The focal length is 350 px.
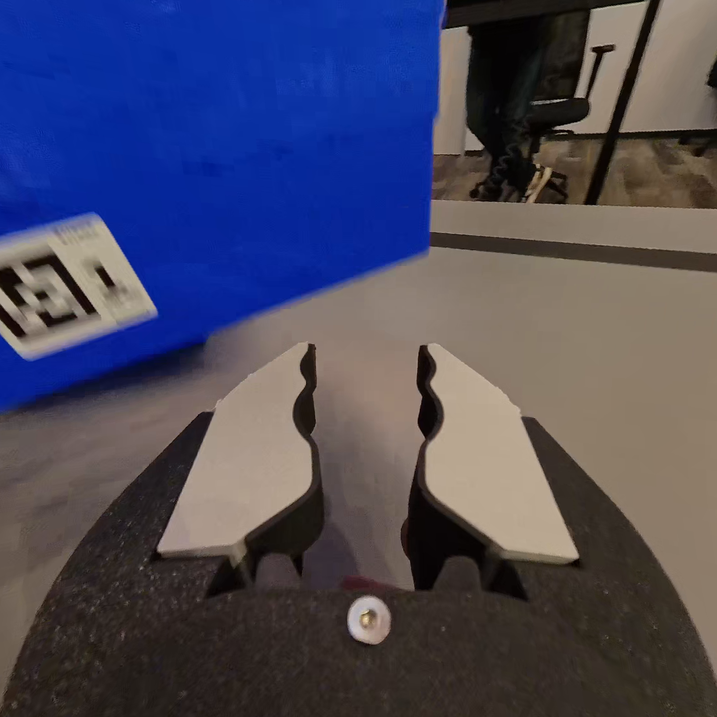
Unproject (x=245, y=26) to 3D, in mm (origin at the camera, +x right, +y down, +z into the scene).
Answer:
(-27, -80, 91)

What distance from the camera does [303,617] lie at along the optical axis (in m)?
0.048

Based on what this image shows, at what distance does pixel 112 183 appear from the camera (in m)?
0.095

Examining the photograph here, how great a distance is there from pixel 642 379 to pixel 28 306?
0.351m

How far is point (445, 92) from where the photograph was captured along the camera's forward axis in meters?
3.464

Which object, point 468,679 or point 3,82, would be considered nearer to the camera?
point 468,679

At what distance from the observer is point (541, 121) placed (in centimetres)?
213.0

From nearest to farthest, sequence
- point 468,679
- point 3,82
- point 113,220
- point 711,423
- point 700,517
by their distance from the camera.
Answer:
point 468,679 < point 3,82 < point 113,220 < point 700,517 < point 711,423

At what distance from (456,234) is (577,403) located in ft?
1.070

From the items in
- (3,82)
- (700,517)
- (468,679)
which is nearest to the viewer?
(468,679)

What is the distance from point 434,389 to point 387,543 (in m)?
0.136

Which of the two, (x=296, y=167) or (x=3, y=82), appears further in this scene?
(x=296, y=167)

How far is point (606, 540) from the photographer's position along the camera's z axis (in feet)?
0.200

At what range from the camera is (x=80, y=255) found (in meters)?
0.101

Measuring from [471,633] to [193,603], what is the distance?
41 millimetres

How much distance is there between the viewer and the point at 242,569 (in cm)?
6.2

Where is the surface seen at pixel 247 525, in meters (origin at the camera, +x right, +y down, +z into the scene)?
(-0.020, 0.031, 0.064)

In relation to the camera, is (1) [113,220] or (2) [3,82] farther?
(1) [113,220]

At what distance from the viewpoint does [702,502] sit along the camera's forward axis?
19.1 centimetres

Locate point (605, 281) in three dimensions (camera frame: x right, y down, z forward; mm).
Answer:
(262, -80, 373)

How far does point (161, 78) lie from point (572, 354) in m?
0.314

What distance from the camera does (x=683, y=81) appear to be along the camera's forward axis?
311.4cm

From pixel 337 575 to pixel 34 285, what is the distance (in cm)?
17.9
